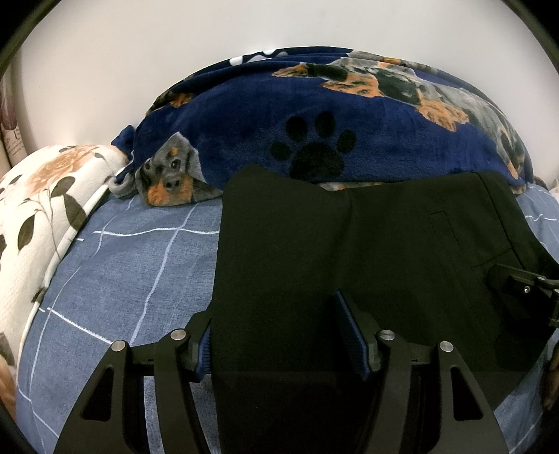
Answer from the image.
| the navy dog-print blanket at 245,140 range from camera | 180 mm |
| the spot at 429,149 range from camera | 162 mm |
| larger camera distance the spot at 260,189 or the spot at 111,226 | the spot at 111,226 |
| the spot at 237,184 depth | 158 mm |
| the spot at 114,255 range from camera | 173 mm |
| line length the spot at 237,184 to the navy dog-print blanket at 245,140 | 53 mm |
| depth at the spot at 195,93 | 243 mm |
